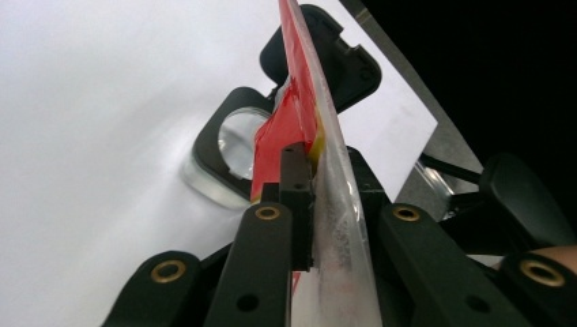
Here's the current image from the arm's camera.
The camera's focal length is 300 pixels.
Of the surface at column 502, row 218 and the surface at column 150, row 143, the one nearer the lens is the surface at column 150, row 143.
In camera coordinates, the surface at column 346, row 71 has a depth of 18.6 centimetres.
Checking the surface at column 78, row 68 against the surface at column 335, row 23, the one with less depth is the surface at column 335, row 23.
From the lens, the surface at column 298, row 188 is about 8.4 centimetres away.
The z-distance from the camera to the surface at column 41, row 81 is 23.4 centimetres.
